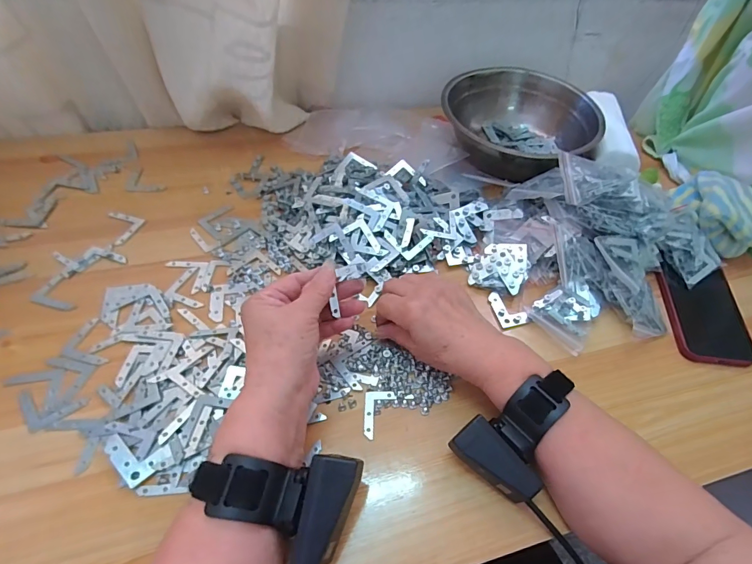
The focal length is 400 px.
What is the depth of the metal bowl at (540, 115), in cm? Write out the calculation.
Opposite edges: (447, 120), (605, 121)
Physical size ≈ 21.8 cm
Size in the image = √((605 - 447)² + (121 - 120)²) = 158 px
Depth = focal length × physical size / size in the image = 400 × 21.8 / 158 = 55.2 cm
